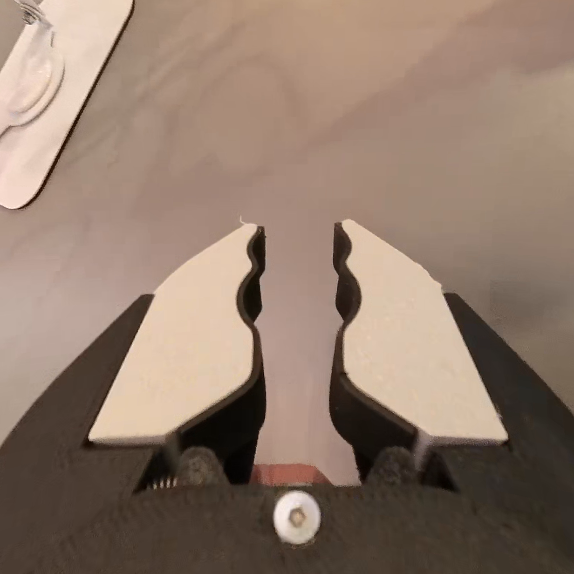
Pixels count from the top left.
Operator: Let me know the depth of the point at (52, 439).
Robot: 6.6 cm
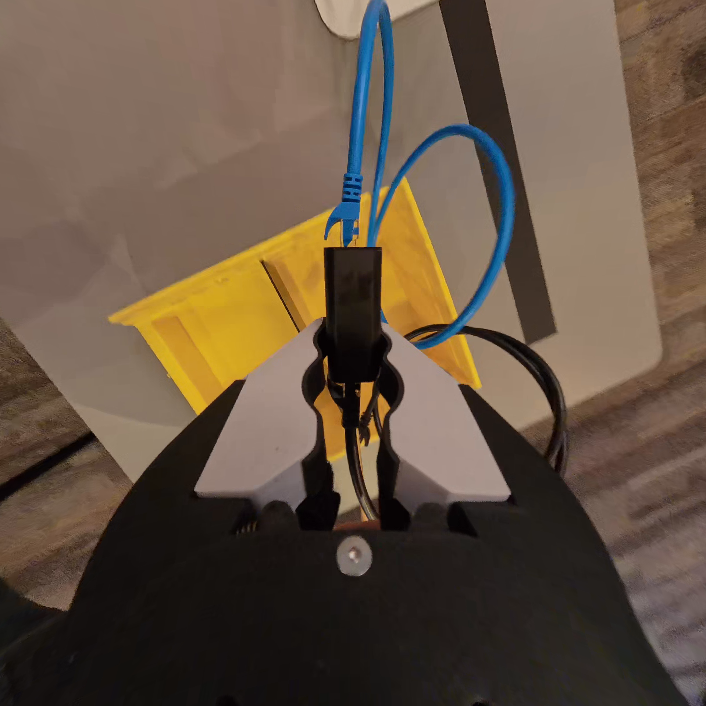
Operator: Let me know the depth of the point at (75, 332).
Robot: 34.3 cm
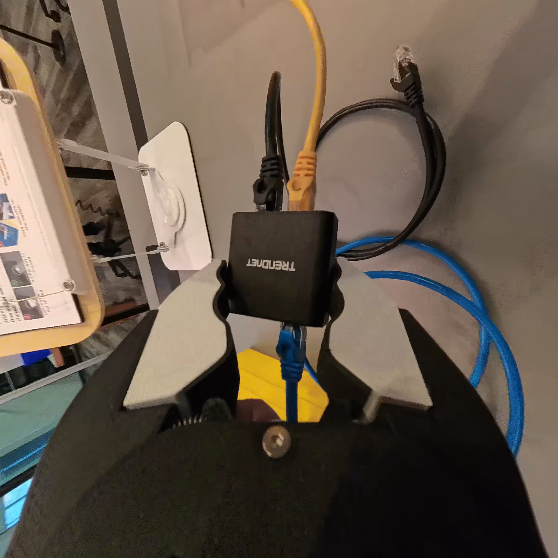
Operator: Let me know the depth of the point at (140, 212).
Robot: 50.0 cm
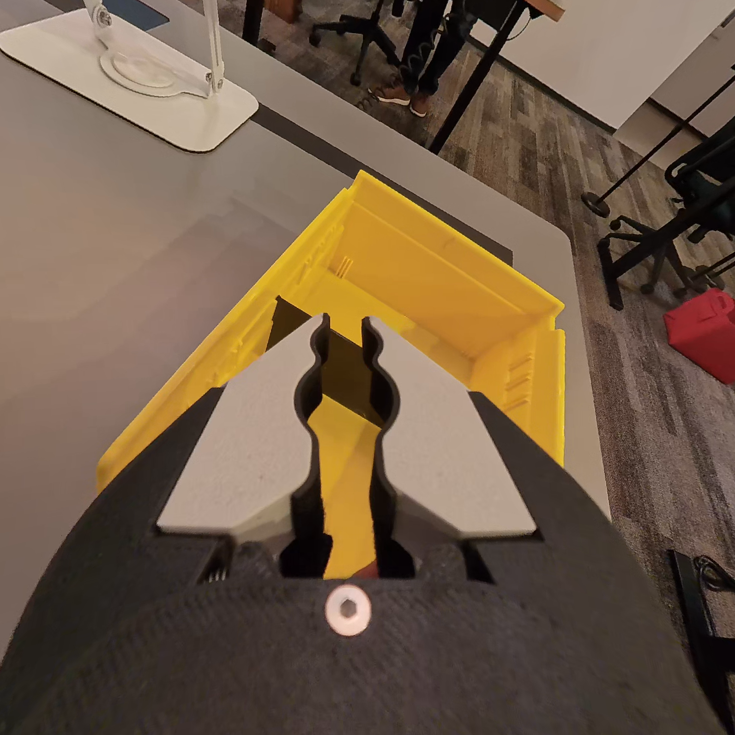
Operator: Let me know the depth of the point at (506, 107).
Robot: 311.5 cm
